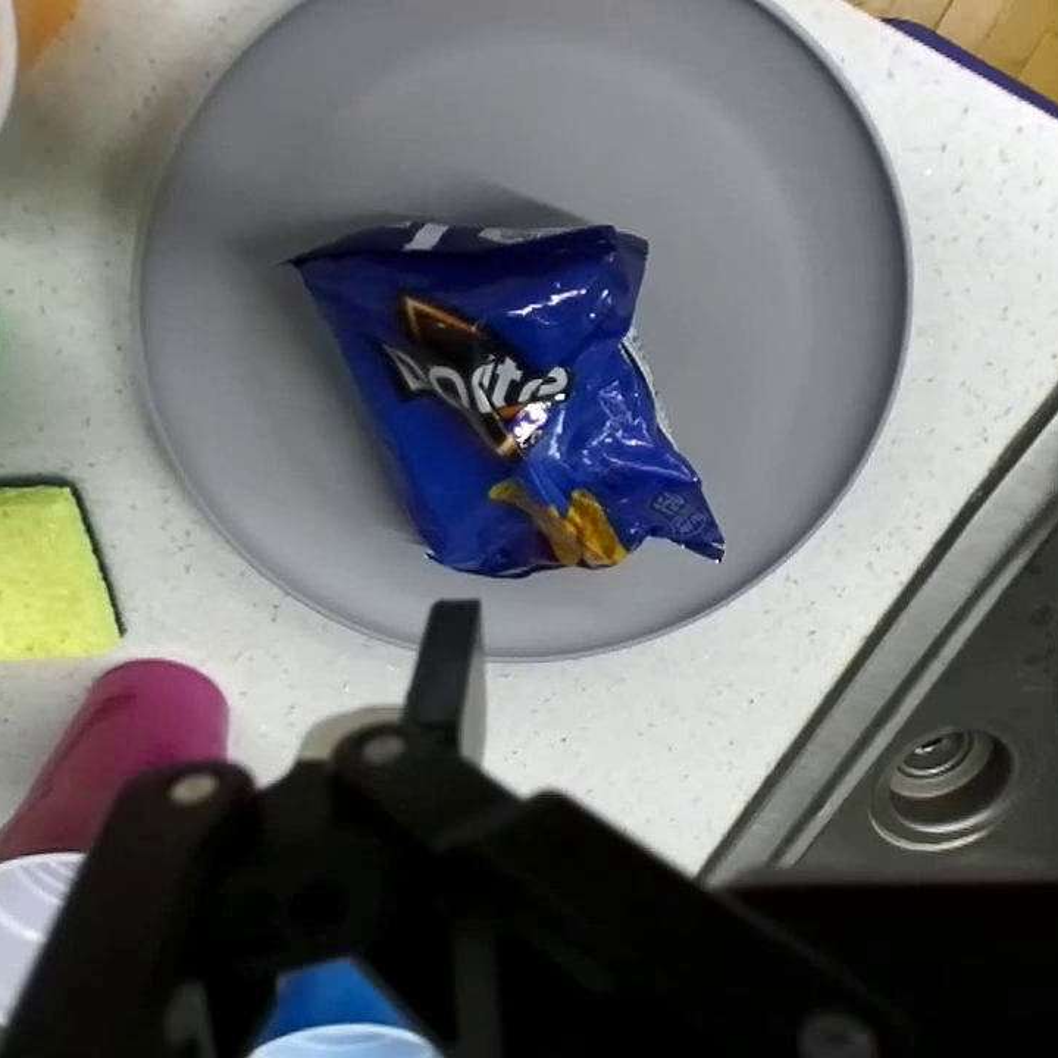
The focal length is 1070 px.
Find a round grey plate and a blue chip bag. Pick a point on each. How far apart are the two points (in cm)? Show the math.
Round grey plate: at (656, 119), depth ≈ 34.6 cm
Blue chip bag: at (479, 313), depth ≈ 31.1 cm
Gap across the image ≈ 8.8 cm
Depth gap = 34.6 − 31.1 = 3.5 cm
Distance = √(gap across the image² + depth gap²) = √(8.8² + 3.5²) = 9.5 cm
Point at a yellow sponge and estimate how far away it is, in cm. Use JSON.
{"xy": [3, 597], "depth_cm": 39.3}
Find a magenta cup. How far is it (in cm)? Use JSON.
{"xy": [153, 714], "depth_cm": 40.8}
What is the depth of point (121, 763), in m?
0.378
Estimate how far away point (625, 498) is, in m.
0.358
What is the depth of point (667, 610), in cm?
43.6
